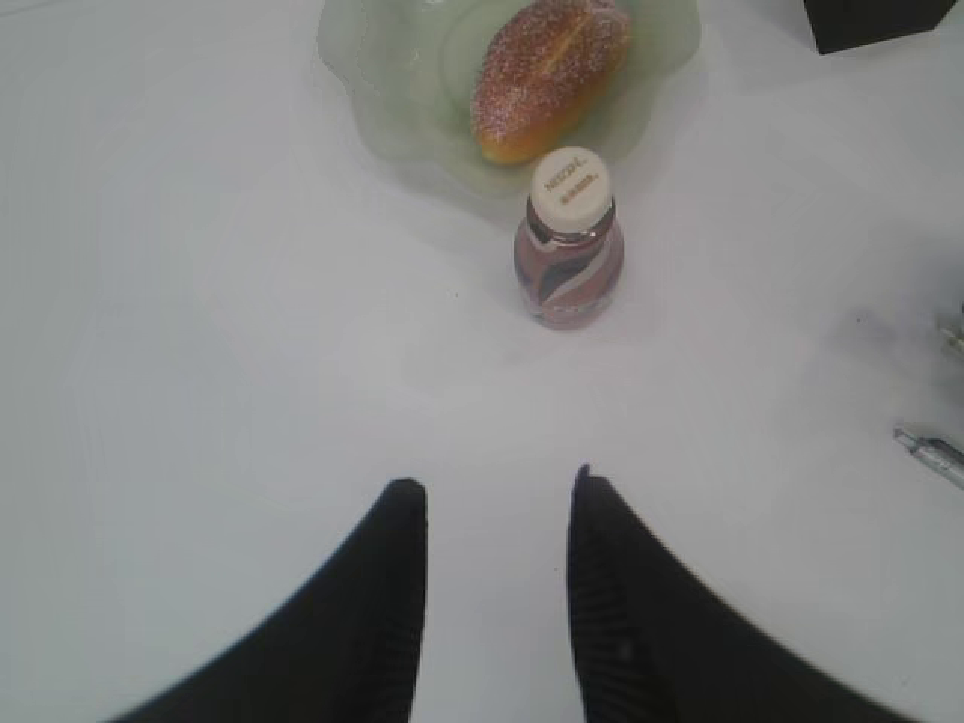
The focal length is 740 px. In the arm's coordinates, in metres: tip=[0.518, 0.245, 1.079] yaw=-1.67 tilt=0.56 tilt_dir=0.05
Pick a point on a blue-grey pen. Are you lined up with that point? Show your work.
Blue-grey pen: at (931, 452)
Where the gripper would land: (538, 490)
Gap right in the image ≈ 0.215 m
Gap up in the image ≈ 0.023 m
Image right, in the arm's axes = (cos(yaw), sin(yaw)) = (cos(-1.67), sin(-1.67)) = (-0.099, -0.995)
Image up, in the arm's axes = (-sin(yaw), cos(yaw)) = (0.995, -0.099)
Move = gap right × image right + gap up × image up = 0.215 × (-0.099, -0.995) + 0.023 × (0.995, -0.099) = (0.002, -0.216) m
Target = tip + move = (0.518, 0.245) + (0.002, -0.216) = (0.520, 0.029) m
Distance to move = √(0.002² + (-0.216)²) = 0.216 m
Lined up (within 0.02 m)? 0.216 ≥ 0.02, so no
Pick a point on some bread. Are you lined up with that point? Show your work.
Bread: at (553, 59)
Where the gripper would land: (538, 490)
Gap right in the image ≈ 0.011 m
Gap up in the image ≈ 0.234 m
Image right, in the arm's axes = (cos(yaw), sin(yaw)) = (cos(-1.67), sin(-1.67)) = (-0.099, -0.995)
Image up, in the arm's axes = (-sin(yaw), cos(yaw)) = (0.995, -0.099)
Move = gap right × image right + gap up × image up = 0.011 × (-0.099, -0.995) + 0.234 × (0.995, -0.099) = (0.232, -0.034) m
Target = tip + move = (0.518, 0.245) + (0.232, -0.034) = (0.750, 0.211) m
Distance to move = √(0.232² + (-0.034)²) = 0.234 m
Lined up (within 0.02 m)? 0.234 ≥ 0.02, so no
